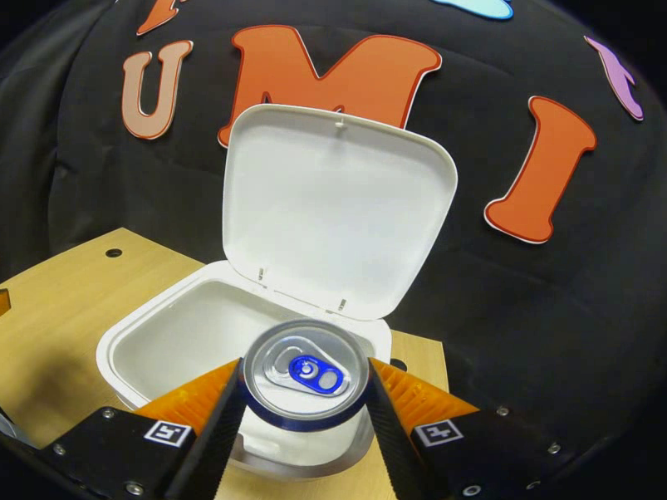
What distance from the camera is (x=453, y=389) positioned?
58.1 centimetres

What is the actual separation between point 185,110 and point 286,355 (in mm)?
503

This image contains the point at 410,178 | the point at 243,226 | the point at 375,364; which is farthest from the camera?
the point at 243,226

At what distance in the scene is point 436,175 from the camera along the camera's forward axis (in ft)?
0.56

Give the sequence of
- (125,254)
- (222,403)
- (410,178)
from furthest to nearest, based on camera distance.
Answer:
(125,254) > (410,178) > (222,403)

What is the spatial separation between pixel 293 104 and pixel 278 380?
387 mm

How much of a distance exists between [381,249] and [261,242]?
107 millimetres

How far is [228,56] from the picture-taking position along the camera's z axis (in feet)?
0.98

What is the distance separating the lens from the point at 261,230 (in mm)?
229

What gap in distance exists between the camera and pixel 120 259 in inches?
20.41

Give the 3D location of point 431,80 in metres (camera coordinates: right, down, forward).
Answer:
(0.139, -0.252, 0.267)

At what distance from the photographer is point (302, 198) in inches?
8.11

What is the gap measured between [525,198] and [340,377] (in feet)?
1.26

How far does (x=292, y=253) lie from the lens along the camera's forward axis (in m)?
0.23

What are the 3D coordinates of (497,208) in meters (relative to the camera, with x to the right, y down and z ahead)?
(0.250, -0.071, 0.344)

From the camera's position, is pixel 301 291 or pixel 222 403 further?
pixel 301 291

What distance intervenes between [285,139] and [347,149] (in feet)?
0.16

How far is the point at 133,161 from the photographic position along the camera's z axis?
464 mm

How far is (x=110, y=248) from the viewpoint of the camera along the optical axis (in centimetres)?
53.4

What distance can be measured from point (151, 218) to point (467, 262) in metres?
0.73

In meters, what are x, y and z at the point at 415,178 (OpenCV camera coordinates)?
(0.059, -0.057, 0.175)

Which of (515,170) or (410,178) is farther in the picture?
(515,170)

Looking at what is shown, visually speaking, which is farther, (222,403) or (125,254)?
(125,254)
